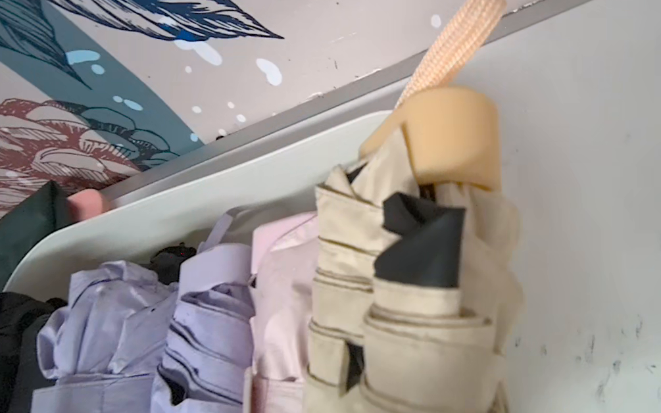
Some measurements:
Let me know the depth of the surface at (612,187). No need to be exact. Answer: 252 millimetres.
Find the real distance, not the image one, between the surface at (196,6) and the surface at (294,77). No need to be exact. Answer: 96 millimetres.
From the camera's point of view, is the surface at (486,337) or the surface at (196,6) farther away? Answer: The surface at (196,6).
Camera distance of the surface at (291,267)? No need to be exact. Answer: 206 millimetres.
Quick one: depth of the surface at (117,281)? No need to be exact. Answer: 282 millimetres.
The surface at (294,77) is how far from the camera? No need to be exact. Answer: 452 millimetres.
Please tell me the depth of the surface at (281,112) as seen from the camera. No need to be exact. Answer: 480 millimetres.
